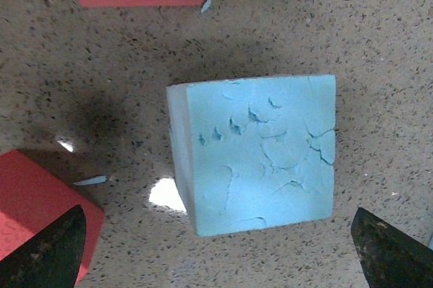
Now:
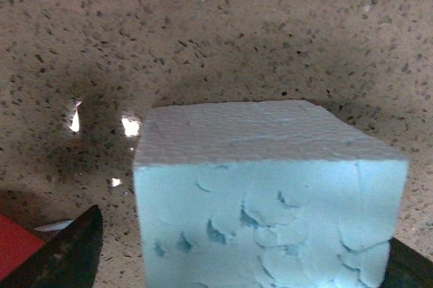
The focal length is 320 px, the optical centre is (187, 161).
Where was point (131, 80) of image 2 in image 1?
[152, 66]
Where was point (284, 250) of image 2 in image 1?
[275, 139]
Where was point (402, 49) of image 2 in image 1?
[333, 47]
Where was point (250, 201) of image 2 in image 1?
[253, 104]
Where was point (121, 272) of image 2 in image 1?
[140, 221]
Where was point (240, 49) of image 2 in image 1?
[227, 46]
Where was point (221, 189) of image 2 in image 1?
[233, 95]
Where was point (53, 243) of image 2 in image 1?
on the gripper
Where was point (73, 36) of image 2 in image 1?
[113, 35]
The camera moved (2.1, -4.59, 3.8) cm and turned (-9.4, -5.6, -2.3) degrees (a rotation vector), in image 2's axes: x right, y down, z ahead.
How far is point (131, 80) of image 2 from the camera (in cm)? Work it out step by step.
Same point in image 1: (152, 66)
Lens distortion: small
Without the rotation = (152, 66) rotated by (9.4, 5.6, 2.3) degrees = (187, 5)
Shift in y = 5 - 80 = -75 px
Pixels from centre = 5 - 161 = -156 px
Depth = (focal length × move down - pixels from centre × move ahead) / shift = (320 × (-4.59) - (-156) × 3.8) / (-75) = (-1468.8 - (-592.8)) / (-75) = -876 / (-75) = 11.7 cm
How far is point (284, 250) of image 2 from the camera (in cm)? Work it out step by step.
Same point in image 1: (275, 139)
Lens distortion: small
Without the rotation = (275, 139) rotated by (9.4, 5.6, 2.3) degrees = (314, 88)
Shift in y = 88 - 250 = -162 px
Pixels from centre = 88 - 161 = -73 px
Depth = (focal length × move down - pixels from centre × move ahead) / shift = (320 × (-4.59) - (-73) × 3.8) / (-162) = (-1468.8 - (-277.4)) / (-162) = -1191.4 / (-162) = 7.4 cm
